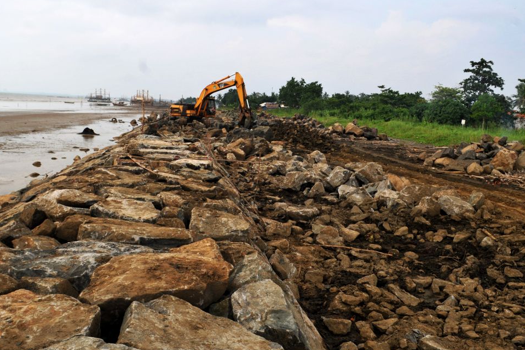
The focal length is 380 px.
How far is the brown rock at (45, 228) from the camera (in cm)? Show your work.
Opposite edges: (32, 229), (55, 229)
Actual size ≈ 19.9 cm
Size in the image = 55 - 32 = 23 px
Depth = focal length · actual size / size in the image = 380 · 19.9 / 23 = 328.8 cm
